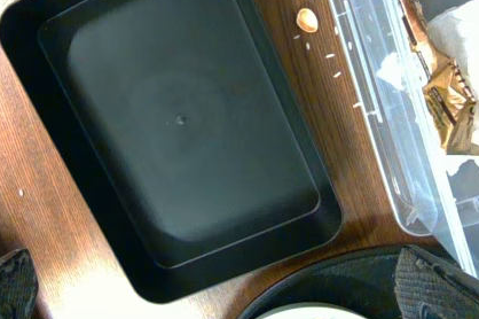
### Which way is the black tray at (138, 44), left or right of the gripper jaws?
left

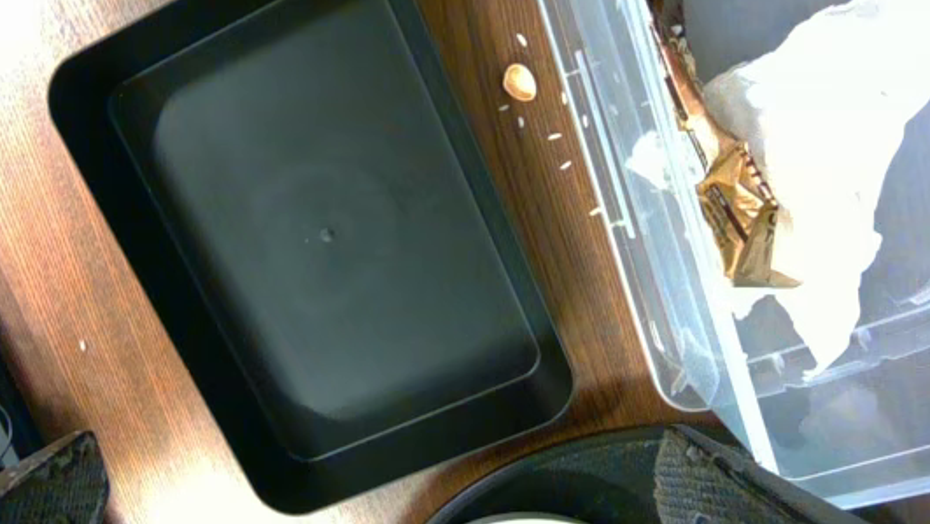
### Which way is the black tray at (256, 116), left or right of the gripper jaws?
left

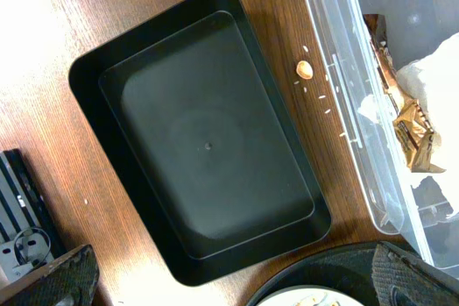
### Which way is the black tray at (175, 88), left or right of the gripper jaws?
left

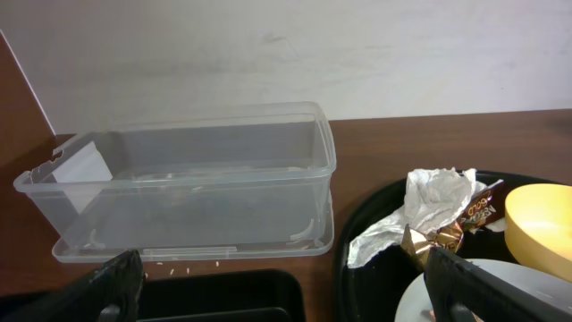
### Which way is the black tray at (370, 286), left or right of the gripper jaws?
right

